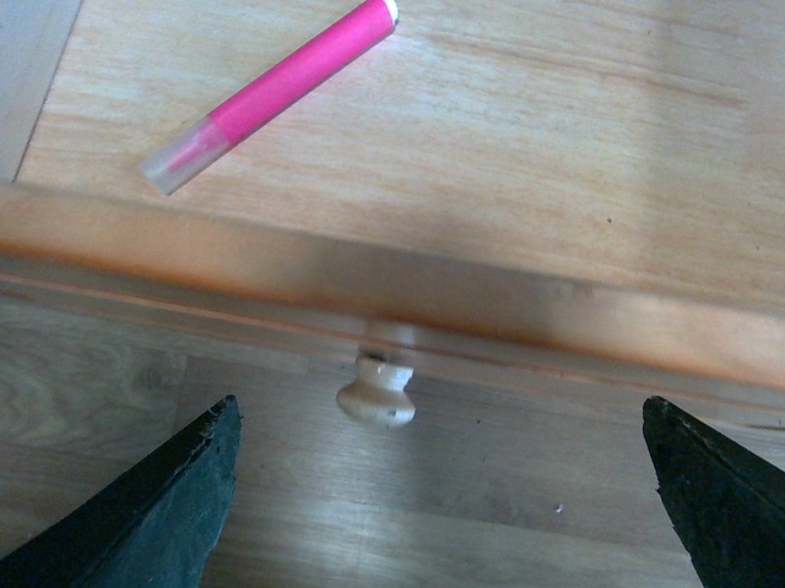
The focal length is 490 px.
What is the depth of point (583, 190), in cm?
20.6
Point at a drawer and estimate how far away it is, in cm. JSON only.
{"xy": [491, 300], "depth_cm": 8.8}
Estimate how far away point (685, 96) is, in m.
0.216
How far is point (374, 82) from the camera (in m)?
0.217
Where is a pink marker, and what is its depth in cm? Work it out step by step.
Position in the image: (271, 97)
Opposite edges: (261, 76), (285, 109)
Span in the image = √((285 − 261)² + (109 − 76)²) = 41 px
Physical span ≈ 1.6 cm
Depth = focal length × physical span ÷ span in the image = 490 × 1.6 ÷ 41 = 19.1 cm
